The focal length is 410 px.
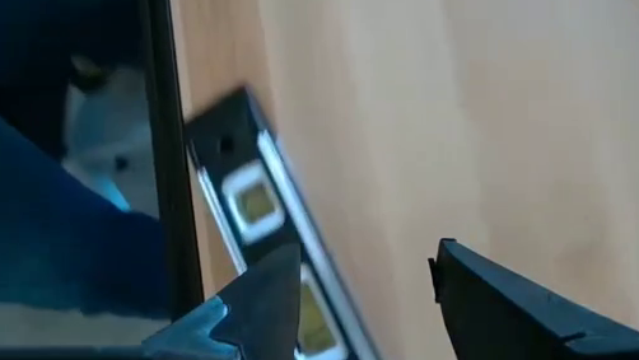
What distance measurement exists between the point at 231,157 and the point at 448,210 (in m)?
0.104

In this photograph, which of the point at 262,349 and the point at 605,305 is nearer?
the point at 262,349

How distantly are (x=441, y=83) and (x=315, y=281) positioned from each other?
0.105m

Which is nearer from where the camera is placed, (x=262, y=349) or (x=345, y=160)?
(x=262, y=349)

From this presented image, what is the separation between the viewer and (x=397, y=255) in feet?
0.604

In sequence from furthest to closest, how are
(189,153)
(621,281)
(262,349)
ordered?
(189,153)
(621,281)
(262,349)

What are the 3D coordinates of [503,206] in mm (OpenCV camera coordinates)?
(78, 11, 172)

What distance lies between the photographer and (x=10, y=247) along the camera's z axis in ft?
1.564

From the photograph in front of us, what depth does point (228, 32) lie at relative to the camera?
8.86 inches

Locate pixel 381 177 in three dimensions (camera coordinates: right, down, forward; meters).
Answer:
(0.029, -0.001, 0.190)

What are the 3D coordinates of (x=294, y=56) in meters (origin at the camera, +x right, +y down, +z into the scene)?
(-0.012, -0.062, 0.211)

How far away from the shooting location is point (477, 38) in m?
0.183

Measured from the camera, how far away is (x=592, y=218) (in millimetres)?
161

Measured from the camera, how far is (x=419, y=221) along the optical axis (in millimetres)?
183

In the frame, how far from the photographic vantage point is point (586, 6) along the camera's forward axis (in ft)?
0.559

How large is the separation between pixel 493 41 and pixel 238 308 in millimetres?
166

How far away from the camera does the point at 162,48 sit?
0.238 metres

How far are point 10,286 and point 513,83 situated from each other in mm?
582

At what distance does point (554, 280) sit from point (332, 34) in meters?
0.149

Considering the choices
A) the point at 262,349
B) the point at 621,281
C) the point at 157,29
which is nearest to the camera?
the point at 262,349

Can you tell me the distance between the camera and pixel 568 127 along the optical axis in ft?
0.549

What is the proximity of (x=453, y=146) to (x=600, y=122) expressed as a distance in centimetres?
5.8

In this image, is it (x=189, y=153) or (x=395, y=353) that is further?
(x=189, y=153)
